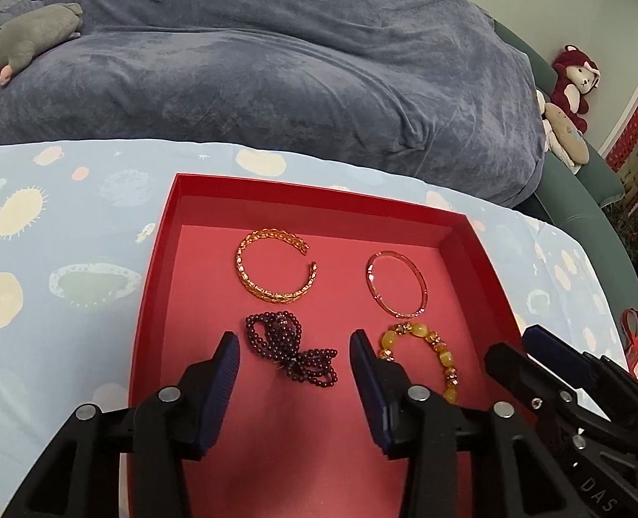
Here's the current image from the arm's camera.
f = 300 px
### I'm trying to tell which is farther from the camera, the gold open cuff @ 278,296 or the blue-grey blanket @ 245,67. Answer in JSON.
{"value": "blue-grey blanket"}

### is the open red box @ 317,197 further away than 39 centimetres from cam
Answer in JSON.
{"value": false}

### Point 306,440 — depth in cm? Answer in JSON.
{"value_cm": 14.6}

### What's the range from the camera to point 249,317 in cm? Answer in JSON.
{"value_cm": 17.7}

